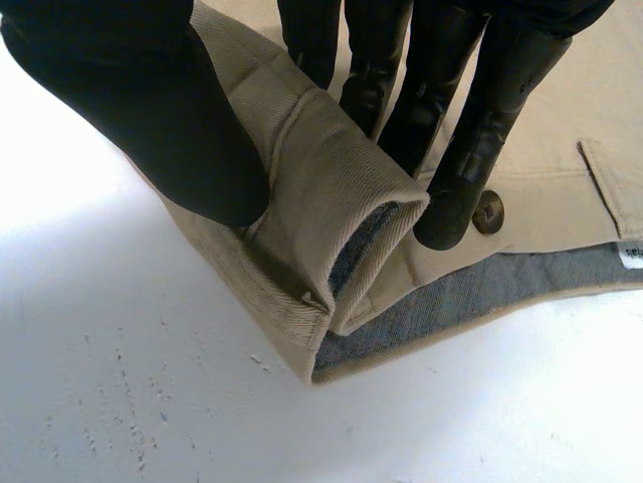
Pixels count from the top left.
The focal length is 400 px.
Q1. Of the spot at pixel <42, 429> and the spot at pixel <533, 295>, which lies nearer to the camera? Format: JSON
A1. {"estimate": "spot at pixel <42, 429>"}

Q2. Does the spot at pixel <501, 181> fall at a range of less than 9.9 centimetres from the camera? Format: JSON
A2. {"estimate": false}

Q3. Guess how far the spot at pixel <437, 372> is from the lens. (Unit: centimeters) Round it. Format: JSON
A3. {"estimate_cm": 15}

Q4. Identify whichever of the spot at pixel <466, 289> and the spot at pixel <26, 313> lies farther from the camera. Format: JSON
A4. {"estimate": "spot at pixel <466, 289>"}

